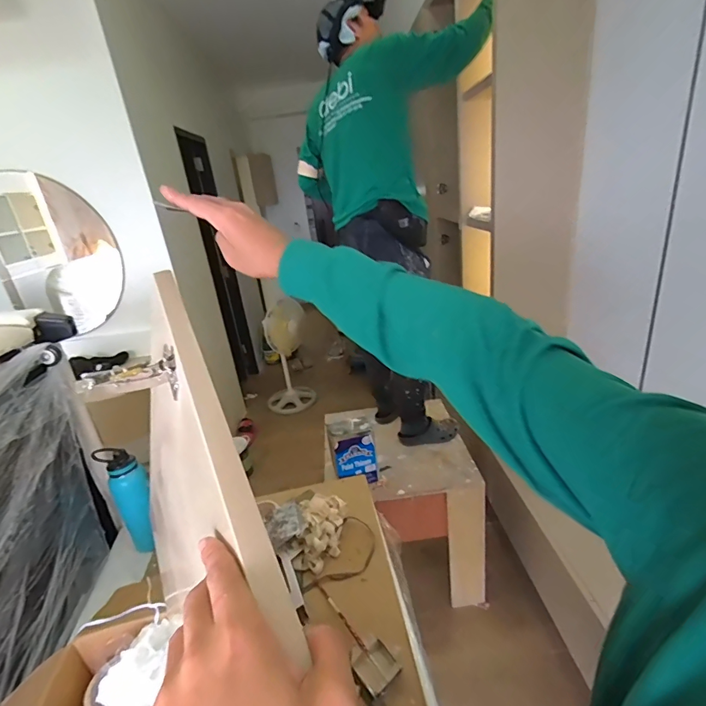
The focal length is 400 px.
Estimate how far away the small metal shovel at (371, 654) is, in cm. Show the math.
Edge pixels: (318, 585), (394, 680)
Real size ≈ 24.6 cm
Apparent size = √((394 - 318)² + (680 - 585)²) = 122 px
Depth = focal length · real size / apparent size = 400 · 24.6 / 122 = 80.7 cm
